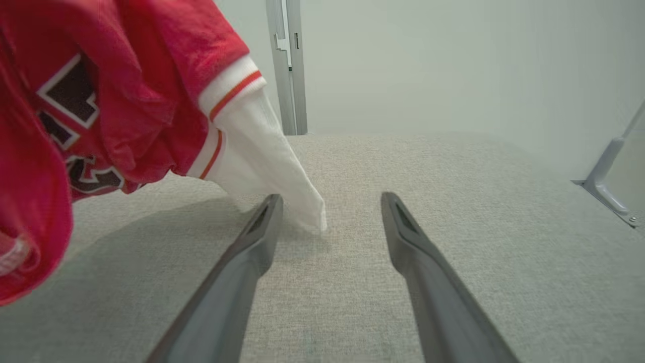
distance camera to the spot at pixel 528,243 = 22.6 centimetres
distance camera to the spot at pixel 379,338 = 16.5 centimetres
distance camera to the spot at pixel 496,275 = 19.9 centimetres
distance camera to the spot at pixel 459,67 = 63.5 centimetres
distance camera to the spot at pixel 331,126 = 74.0 centimetres
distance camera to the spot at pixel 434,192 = 28.6 centimetres
